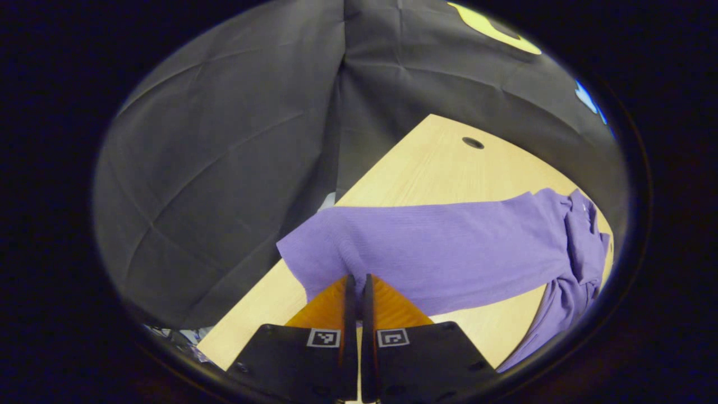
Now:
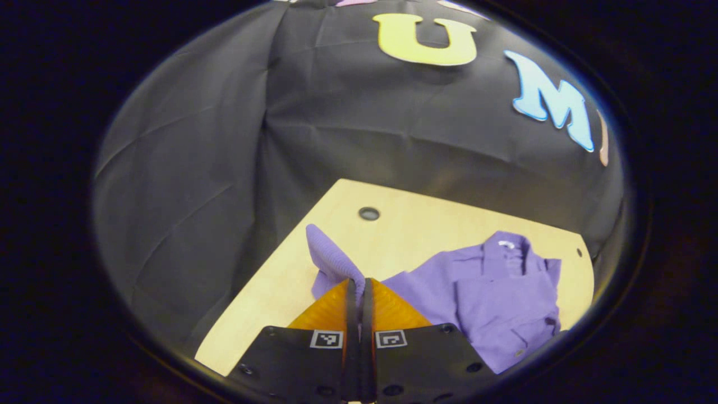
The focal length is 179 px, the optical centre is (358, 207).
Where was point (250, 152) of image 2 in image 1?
[326, 85]
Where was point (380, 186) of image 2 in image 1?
[471, 129]
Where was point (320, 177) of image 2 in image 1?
[404, 113]
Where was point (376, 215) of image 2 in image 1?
[479, 146]
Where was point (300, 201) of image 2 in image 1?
[377, 139]
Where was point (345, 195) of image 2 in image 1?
[444, 128]
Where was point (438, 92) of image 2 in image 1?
[521, 61]
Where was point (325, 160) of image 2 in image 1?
[414, 96]
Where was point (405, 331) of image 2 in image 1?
on the gripper
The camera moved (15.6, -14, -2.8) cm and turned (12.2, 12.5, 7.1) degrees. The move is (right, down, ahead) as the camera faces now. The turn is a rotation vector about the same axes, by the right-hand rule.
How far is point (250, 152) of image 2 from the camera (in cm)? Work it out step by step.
In image 1: (326, 85)
Lens distortion: too large to triangulate
Estimated depth ≈ 67.2 cm
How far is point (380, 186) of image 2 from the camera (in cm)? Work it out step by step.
In image 1: (471, 129)
Lens distortion: too large to triangulate
Estimated depth ≈ 61.6 cm
